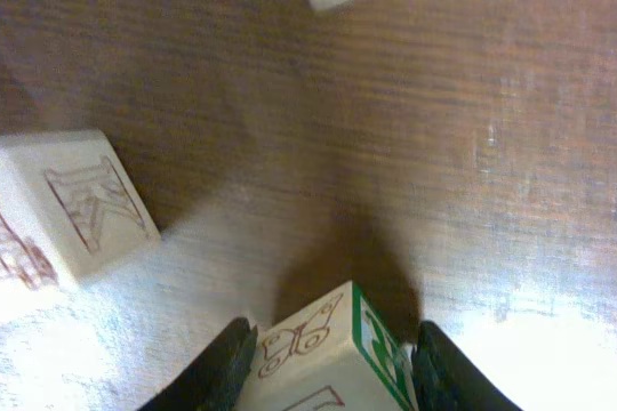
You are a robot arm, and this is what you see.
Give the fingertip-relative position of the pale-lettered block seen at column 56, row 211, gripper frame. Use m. Left: 0.054 meters, up: 0.040 meters and back: 0.008 meters
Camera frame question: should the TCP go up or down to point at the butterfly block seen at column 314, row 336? Up
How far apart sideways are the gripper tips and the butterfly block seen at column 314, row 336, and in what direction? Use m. Left: 0.004 meters
